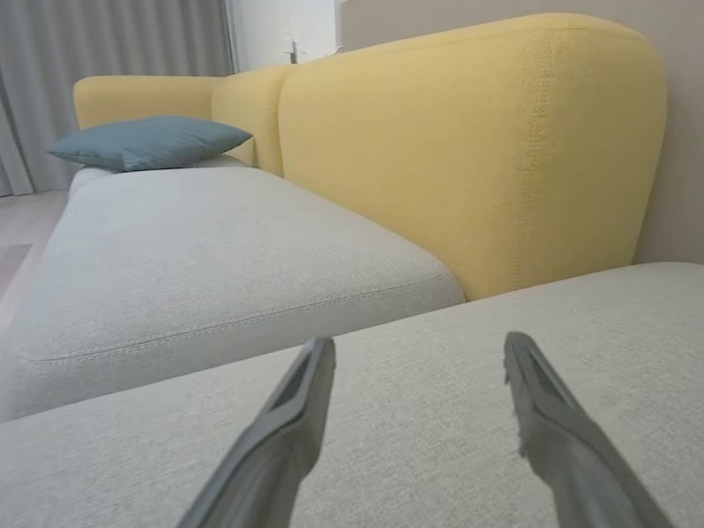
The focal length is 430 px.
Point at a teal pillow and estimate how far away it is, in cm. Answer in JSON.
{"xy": [163, 140], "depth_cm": 134.1}
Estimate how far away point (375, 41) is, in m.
1.376
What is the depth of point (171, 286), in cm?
49.2
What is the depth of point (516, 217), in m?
0.596
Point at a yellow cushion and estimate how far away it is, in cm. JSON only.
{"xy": [473, 131], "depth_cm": 61.2}
